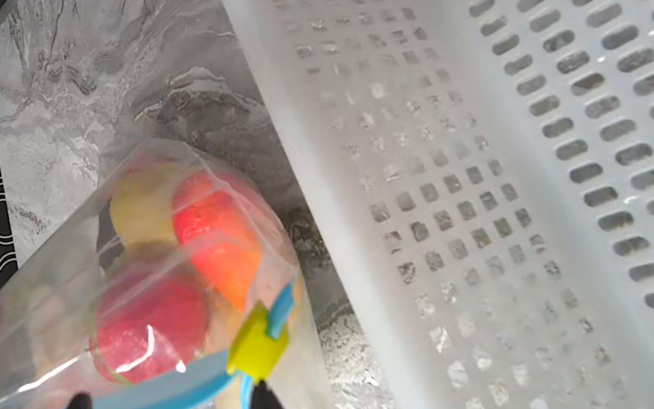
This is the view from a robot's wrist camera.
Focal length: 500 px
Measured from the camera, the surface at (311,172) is 184 millimeters away.
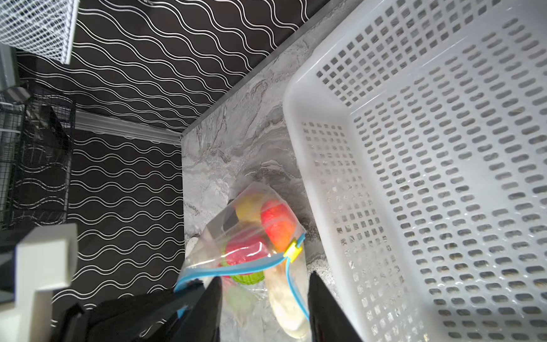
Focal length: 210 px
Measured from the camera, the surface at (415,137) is 259 millimeters away.
